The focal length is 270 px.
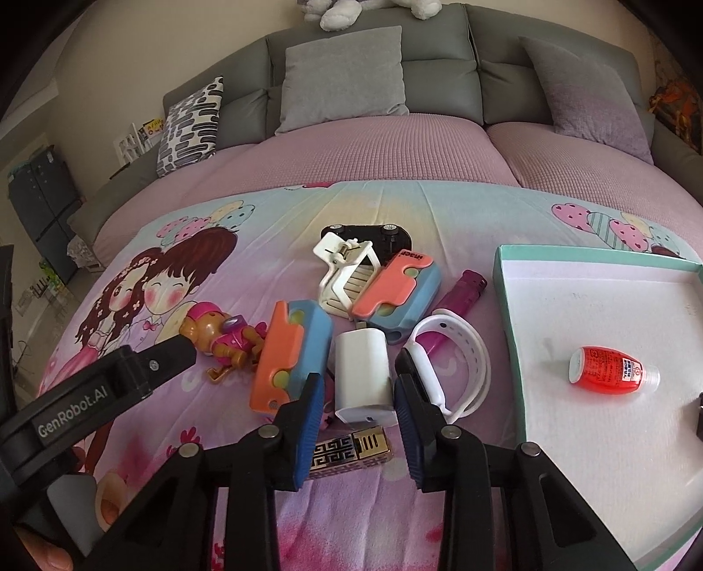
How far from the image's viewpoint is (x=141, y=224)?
1.977 ft

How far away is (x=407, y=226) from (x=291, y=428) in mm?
209

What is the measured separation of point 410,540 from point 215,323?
0.606 feet

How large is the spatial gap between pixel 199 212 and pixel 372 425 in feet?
1.432

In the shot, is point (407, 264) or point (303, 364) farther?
point (407, 264)

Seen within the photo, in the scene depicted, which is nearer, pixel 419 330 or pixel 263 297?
pixel 419 330

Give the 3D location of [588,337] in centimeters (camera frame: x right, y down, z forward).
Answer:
(15.7, 1.8, 13.3)

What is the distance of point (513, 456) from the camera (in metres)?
0.065

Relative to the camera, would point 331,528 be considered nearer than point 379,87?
Yes

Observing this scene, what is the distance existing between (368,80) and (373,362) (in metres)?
0.790

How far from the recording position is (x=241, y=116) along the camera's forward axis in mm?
795

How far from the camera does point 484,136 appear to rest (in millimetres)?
497

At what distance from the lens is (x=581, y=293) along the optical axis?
15.3 centimetres

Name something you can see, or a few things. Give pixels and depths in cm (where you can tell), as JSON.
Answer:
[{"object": "pup", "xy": [220, 338], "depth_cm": 17.2}, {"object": "white watch", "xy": [457, 365], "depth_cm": 15.1}, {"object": "gold patterned lighter", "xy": [347, 453], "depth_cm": 11.7}, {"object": "white clip", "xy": [347, 272], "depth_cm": 17.6}, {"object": "teal-rimmed tray", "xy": [593, 461]}, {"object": "magenta tube", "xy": [466, 290], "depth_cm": 17.3}]

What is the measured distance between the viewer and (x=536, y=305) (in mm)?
159

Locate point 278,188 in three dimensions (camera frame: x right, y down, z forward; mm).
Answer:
(-123, -192, 381)

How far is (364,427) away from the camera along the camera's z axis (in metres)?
0.135

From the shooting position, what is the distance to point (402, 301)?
0.551 feet
